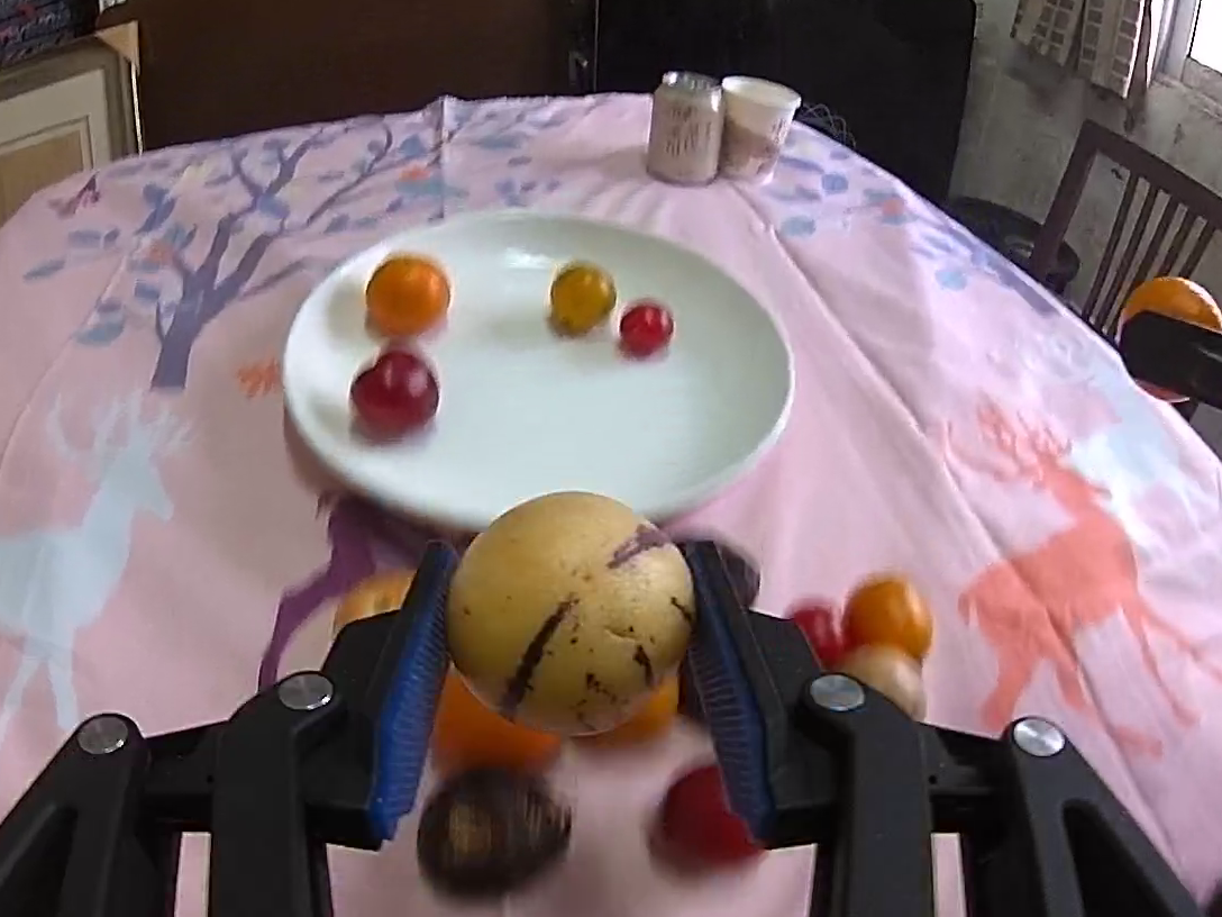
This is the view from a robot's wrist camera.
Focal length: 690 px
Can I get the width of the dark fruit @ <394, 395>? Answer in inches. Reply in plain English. Best guess: 1.6 inches.
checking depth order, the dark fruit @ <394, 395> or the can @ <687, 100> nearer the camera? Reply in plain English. The closer one is the dark fruit.
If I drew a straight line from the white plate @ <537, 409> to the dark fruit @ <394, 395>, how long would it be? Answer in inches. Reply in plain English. They're about 3.0 inches apart.
